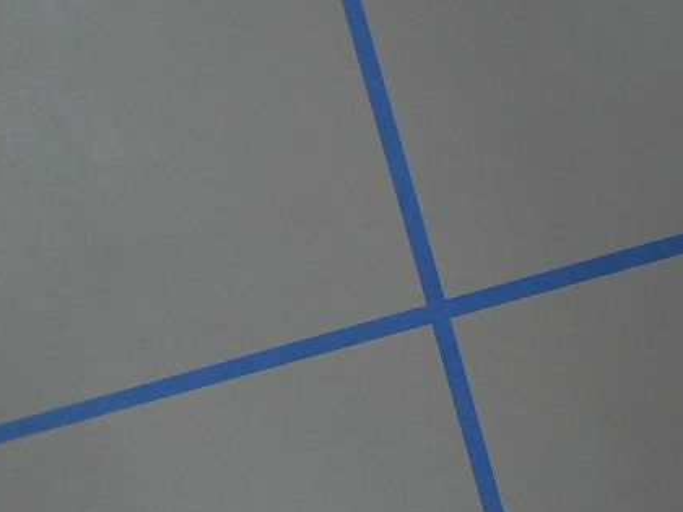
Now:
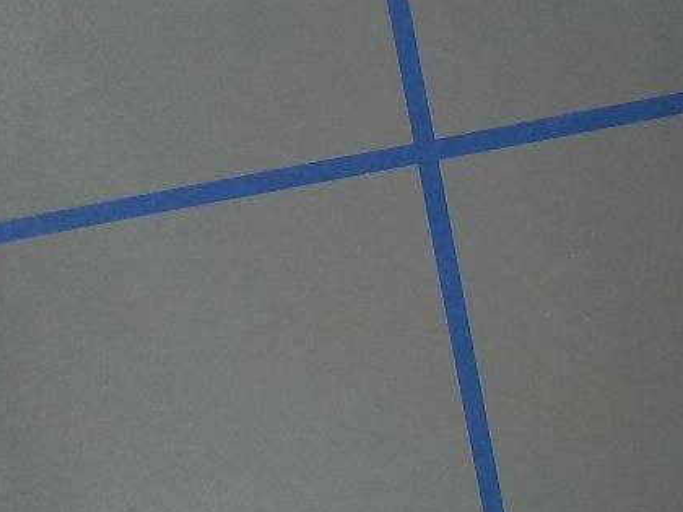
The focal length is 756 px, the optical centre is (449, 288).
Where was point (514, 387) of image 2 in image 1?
out of view
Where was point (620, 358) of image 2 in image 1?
[637, 490]
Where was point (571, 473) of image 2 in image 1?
out of view
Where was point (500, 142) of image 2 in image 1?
[505, 297]
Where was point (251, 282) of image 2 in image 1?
[288, 443]
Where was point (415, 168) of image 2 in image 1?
[429, 328]
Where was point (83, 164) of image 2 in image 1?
[133, 349]
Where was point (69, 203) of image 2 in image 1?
[122, 385]
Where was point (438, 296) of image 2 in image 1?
[460, 444]
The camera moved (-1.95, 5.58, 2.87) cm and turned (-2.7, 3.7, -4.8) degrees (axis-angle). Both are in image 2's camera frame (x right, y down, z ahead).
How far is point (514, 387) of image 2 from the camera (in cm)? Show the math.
In image 1: out of view, so can't triangulate
Depth by eye ≈ 35.6 cm
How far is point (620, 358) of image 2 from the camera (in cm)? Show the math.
In image 1: (637, 490)
Lens distortion: small
Corrected for the turn = (637, 490) rotated by (2.7, -3.7, 4.8) degrees = (569, 463)
Disparity in y = 463 − 358 = 105 px
Pixels from centre = 463 − 288 = 175 px
Depth = (focal length × move down − pixels from centre × move ahead) / disparity = (756 × 5.58 − 175 × 2.87) / 105 = (4218.48 − 502.25) / 105 = 3716.23 / 105 = 35.4 cm
